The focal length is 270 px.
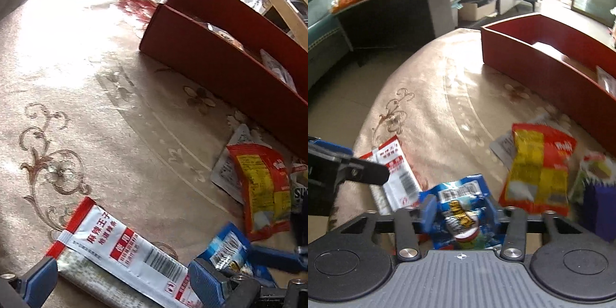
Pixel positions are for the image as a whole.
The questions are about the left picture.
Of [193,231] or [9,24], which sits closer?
[193,231]

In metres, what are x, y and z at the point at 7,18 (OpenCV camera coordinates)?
(-0.163, -0.168, 0.255)

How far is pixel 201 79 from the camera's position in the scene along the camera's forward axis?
0.297 meters

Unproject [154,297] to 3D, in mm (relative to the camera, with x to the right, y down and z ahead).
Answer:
(2, 98, 169)

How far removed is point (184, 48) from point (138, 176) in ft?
0.488

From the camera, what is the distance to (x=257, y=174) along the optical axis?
0.245 m

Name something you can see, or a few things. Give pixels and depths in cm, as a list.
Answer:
- long red-and-white packet (121, 249): 17.7 cm

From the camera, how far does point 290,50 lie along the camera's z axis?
0.387 metres

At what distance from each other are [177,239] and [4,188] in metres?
0.137

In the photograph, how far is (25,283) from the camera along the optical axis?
0.093 m

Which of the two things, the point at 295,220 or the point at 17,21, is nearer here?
the point at 17,21

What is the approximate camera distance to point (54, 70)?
0.235 metres

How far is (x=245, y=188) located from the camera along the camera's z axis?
24.6cm

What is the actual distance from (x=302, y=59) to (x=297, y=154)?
7.14 inches

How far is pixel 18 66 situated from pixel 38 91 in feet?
0.125

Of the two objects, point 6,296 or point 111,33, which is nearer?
point 6,296

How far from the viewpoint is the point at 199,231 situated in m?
0.219

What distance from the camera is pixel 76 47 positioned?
0.857 feet
